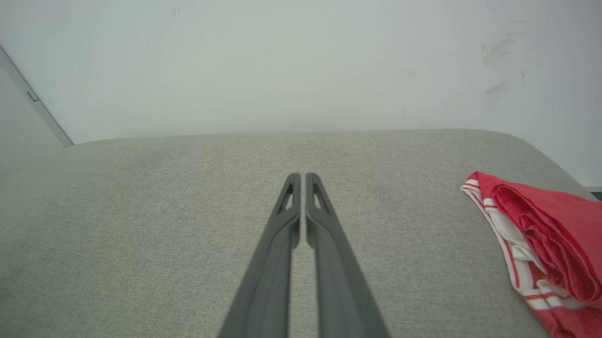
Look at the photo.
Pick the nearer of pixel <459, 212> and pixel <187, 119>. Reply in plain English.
Going with pixel <459, 212>.
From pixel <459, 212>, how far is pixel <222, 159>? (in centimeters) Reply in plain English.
About 36.9 cm apart.
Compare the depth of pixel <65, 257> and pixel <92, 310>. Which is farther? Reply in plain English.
Pixel <65, 257> is further away.
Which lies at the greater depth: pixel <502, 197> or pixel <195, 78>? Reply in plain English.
I think pixel <195, 78>.
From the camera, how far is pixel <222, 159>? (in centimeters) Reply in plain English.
Approximately 41.5 cm.
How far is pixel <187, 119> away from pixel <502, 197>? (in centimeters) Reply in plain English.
My estimate is 77.3 cm.
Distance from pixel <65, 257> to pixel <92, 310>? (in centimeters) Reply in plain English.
I'd say 10.3 cm.
